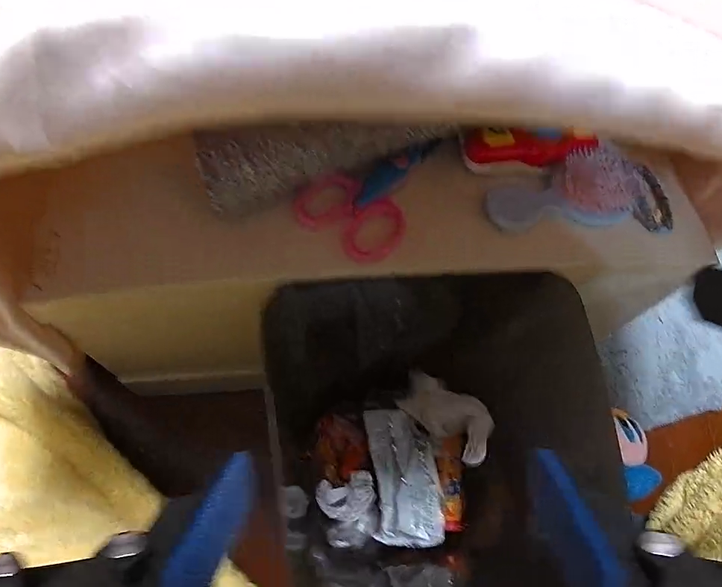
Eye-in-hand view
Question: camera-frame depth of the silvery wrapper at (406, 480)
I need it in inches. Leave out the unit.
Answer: 14.8

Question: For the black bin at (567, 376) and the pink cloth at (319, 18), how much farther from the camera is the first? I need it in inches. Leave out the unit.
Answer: 6.2

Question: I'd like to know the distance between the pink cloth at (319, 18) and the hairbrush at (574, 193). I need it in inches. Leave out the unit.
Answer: 9.4

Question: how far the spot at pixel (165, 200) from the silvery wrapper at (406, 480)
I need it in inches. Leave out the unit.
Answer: 11.6

